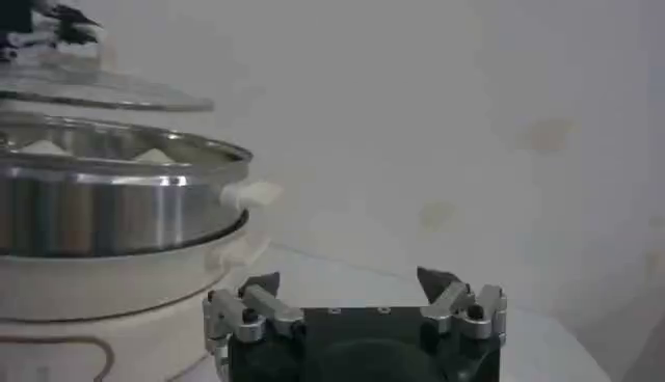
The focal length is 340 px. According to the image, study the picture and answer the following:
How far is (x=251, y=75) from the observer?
2.170 ft

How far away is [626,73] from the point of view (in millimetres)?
534

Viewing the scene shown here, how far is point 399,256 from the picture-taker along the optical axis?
0.665m

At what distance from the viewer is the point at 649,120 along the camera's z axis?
1.770 ft

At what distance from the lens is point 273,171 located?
2.250 ft

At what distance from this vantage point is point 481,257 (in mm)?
634

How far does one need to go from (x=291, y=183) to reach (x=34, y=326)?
0.469 m

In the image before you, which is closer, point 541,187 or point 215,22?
point 541,187

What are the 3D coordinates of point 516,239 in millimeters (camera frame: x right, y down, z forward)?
(332, 79, 615)

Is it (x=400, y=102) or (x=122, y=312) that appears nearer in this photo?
(x=122, y=312)

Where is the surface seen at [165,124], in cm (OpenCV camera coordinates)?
(-35.8, -15.2, 71.2)

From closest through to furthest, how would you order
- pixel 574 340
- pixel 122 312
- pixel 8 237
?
1. pixel 8 237
2. pixel 122 312
3. pixel 574 340

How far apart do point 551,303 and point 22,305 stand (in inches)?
29.27

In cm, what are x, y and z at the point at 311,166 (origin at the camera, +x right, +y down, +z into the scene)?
(-4.7, -5.8, 66.9)

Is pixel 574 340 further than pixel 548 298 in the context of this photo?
No

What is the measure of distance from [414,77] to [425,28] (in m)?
0.082

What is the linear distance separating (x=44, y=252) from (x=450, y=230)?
58.3 centimetres

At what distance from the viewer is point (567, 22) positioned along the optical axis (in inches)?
21.13

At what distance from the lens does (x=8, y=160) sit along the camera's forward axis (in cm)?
22.1

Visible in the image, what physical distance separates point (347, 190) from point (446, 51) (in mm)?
303

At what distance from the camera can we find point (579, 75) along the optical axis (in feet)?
1.796

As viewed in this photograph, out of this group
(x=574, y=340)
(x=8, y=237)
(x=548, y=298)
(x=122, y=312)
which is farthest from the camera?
(x=548, y=298)

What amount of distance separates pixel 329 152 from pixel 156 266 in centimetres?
42.7
